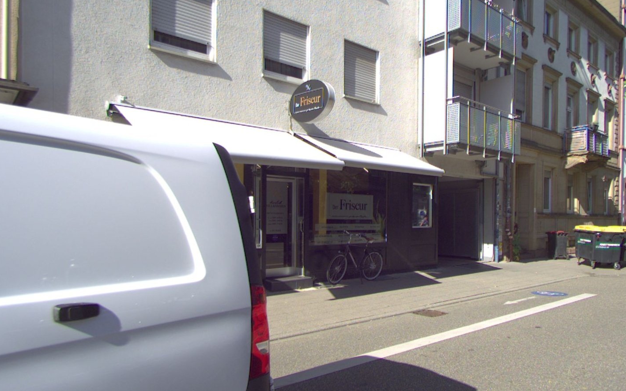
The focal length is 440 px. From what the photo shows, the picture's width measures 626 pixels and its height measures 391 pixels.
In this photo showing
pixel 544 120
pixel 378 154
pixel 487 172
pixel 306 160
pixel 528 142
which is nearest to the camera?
pixel 306 160

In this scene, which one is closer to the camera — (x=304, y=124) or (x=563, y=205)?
(x=304, y=124)

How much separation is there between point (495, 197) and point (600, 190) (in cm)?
954

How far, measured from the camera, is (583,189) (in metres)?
19.2

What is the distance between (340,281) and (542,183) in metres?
11.0

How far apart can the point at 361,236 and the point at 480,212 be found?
6.88 meters

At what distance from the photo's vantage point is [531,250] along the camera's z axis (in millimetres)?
16369

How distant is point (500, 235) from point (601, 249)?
3062 mm

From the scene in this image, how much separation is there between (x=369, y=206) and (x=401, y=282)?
1.99 m

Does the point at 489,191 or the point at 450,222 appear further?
the point at 450,222

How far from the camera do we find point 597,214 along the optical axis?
66.2 feet

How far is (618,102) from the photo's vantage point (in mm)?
22327

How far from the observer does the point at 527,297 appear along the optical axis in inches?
340

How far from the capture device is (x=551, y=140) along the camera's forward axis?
56.7 feet

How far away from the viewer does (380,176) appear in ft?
38.0

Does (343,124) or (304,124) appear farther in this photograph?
(343,124)

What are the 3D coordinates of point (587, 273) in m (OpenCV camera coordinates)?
(8.00, 2.19, 12.36)

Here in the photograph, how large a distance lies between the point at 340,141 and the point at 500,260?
8096 mm

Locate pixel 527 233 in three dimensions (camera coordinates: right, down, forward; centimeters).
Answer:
(829, 139, 1655)

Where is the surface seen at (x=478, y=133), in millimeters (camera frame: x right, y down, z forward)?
(4398, -1562, 11525)

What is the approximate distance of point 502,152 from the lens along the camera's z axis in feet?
40.7

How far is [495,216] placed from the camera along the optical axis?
14648 millimetres

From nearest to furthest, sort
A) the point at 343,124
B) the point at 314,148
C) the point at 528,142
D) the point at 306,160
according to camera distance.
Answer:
the point at 306,160 → the point at 314,148 → the point at 343,124 → the point at 528,142
